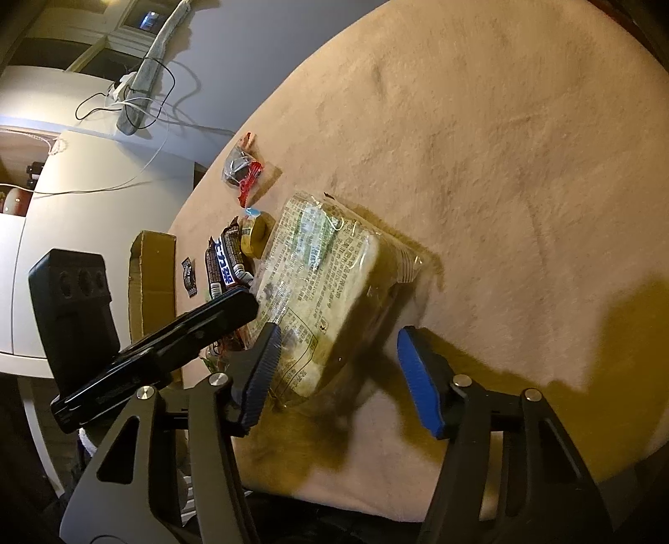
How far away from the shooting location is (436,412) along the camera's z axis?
6.8 cm

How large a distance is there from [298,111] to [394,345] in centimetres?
20.5

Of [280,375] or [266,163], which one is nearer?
[280,375]

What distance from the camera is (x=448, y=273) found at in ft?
0.382

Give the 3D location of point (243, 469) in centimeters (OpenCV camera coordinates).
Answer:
(-10.5, 23.5, 21.1)

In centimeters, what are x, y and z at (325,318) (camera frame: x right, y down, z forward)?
(-0.5, 2.6, 12.0)

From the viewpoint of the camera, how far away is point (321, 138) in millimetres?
180

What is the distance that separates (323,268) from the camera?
12.4cm

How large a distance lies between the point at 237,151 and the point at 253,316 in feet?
0.544

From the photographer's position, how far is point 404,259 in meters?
0.119

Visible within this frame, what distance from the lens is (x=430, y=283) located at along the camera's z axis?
4.79 inches

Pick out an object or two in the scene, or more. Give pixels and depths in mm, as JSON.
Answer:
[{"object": "cardboard box", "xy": [153, 276], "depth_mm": 330}]

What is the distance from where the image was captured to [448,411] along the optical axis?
67 millimetres

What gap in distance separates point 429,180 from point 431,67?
0.085 metres

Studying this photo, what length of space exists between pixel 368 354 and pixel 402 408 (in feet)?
0.122

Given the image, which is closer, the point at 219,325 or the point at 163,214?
the point at 219,325

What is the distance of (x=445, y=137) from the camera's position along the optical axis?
0.394 feet

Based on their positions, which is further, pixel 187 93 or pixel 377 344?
pixel 187 93
